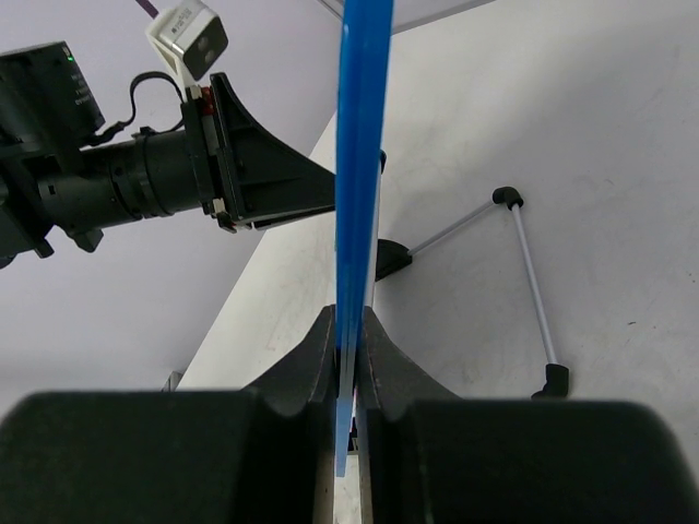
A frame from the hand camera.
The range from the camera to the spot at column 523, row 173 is 30.4 centimeters.
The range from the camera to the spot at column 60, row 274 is 68.0 centimeters.
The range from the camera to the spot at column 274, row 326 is 54.0 centimeters.
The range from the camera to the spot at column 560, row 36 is 33.5 centimeters.
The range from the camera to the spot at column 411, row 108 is 49.2 centimeters.
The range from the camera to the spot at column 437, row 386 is 8.0 centimeters.
